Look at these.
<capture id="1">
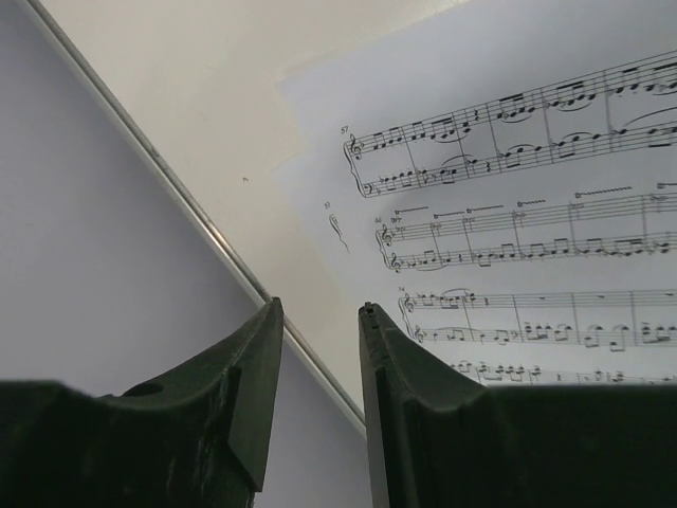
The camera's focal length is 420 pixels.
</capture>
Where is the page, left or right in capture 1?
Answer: right
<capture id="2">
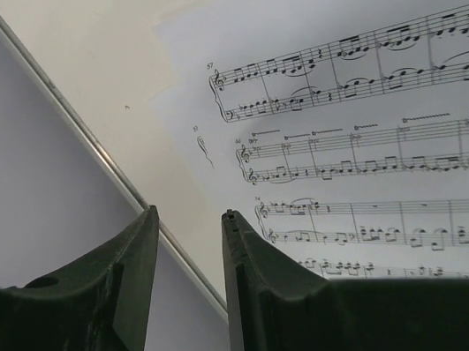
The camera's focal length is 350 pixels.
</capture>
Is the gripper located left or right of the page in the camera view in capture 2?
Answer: left
